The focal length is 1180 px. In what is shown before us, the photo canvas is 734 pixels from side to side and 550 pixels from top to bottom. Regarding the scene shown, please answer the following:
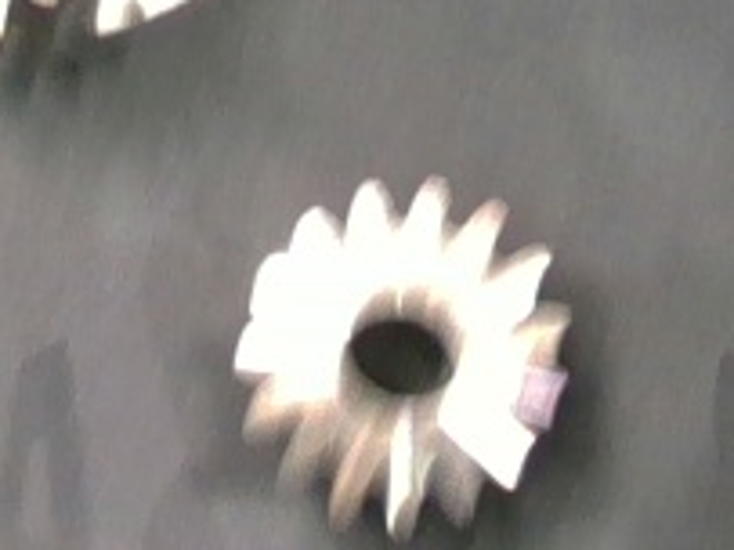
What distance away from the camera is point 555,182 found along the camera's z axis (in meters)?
0.181

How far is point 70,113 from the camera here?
17.8 centimetres

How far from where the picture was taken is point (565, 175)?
18.1 centimetres

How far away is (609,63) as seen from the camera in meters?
0.182

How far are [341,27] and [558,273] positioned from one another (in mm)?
49

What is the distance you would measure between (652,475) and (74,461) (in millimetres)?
88

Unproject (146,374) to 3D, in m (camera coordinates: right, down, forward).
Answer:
(-0.034, 0.015, 0.177)

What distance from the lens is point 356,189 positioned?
0.179m

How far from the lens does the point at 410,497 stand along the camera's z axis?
153 millimetres

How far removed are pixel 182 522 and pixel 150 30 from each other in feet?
0.245

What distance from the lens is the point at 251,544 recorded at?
0.176m

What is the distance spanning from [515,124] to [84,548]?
0.301ft

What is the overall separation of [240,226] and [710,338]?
7.3 cm

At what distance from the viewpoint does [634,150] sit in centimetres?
18.2

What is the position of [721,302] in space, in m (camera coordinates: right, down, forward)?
(0.053, 0.004, 0.181)

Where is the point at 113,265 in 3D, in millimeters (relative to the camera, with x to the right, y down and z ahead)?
(-39, -1, 177)

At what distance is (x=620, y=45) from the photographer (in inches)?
7.18
